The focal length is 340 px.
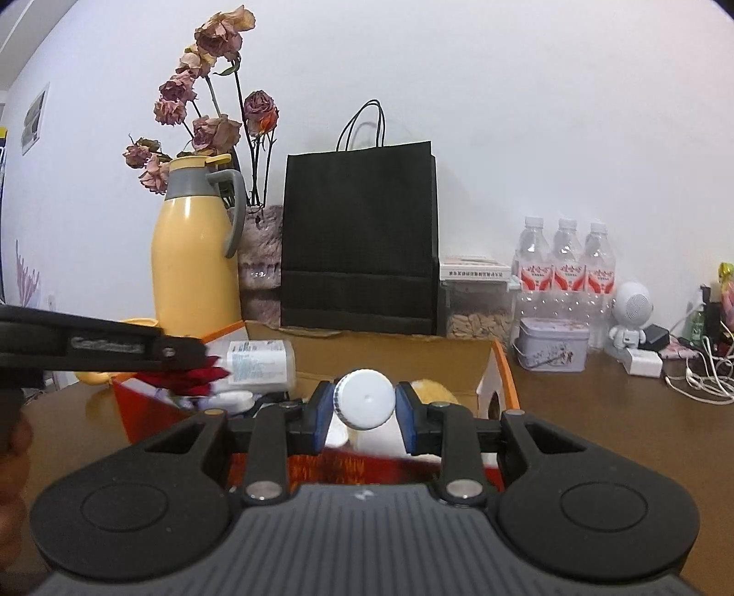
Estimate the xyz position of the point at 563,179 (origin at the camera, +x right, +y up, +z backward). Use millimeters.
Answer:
(349, 226, -506)

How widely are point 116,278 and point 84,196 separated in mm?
379

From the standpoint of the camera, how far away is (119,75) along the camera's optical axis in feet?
2.400

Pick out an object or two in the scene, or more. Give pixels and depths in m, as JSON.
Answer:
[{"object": "white ribbed plastic bottle cap", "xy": [364, 404], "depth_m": 0.123}, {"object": "white label", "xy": [259, 362], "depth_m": 0.302}, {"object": "brown wooden desk", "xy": [597, 403], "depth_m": 0.337}]

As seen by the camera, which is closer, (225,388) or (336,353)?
(225,388)

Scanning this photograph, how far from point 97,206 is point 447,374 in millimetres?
1170

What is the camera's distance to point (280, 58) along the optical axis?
1.955 feet

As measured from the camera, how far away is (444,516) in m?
0.048

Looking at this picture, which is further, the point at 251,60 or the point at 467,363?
the point at 251,60

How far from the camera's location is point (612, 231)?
19.50 inches

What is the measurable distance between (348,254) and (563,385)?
0.371 m

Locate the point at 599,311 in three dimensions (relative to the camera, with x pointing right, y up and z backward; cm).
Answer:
(40.1, -0.8, -49.0)

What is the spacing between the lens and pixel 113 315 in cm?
90.1

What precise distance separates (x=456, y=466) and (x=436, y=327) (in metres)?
0.465

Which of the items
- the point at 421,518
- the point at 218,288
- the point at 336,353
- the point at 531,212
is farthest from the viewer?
the point at 531,212

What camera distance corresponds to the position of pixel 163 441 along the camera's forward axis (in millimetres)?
70

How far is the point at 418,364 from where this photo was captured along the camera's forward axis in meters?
0.393

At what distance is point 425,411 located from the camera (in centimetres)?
10.2
